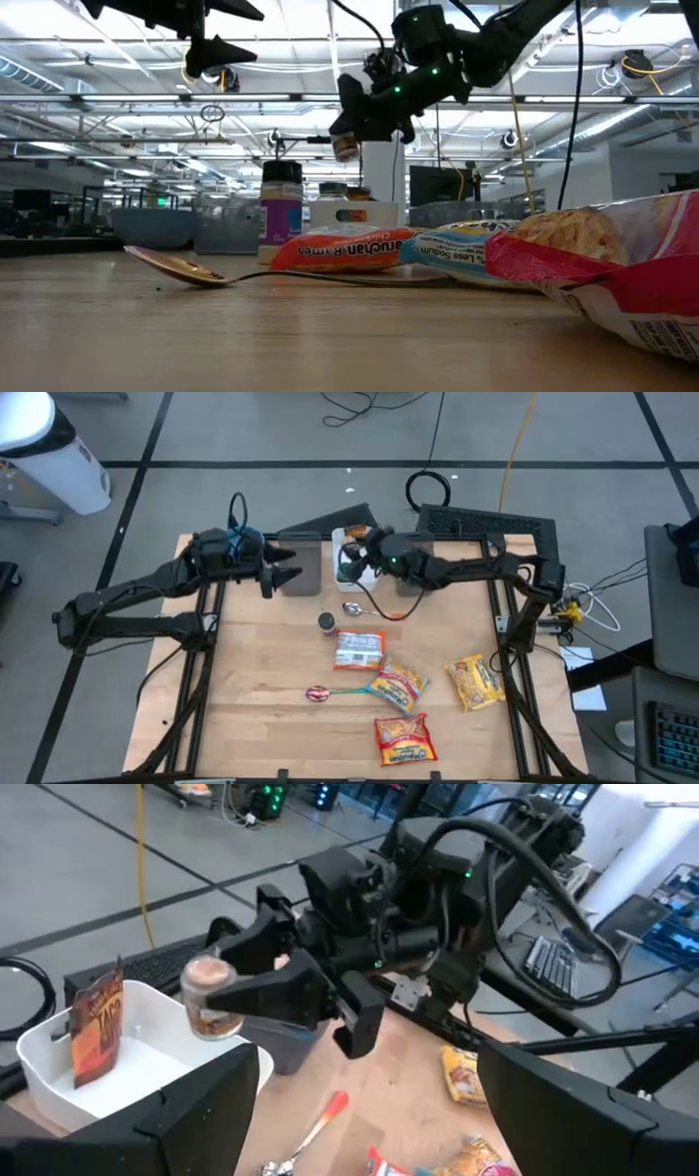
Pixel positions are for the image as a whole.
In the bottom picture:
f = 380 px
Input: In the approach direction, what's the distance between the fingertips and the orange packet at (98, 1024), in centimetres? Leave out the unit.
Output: 21.7
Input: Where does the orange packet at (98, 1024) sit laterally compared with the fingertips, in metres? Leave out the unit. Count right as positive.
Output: -0.227
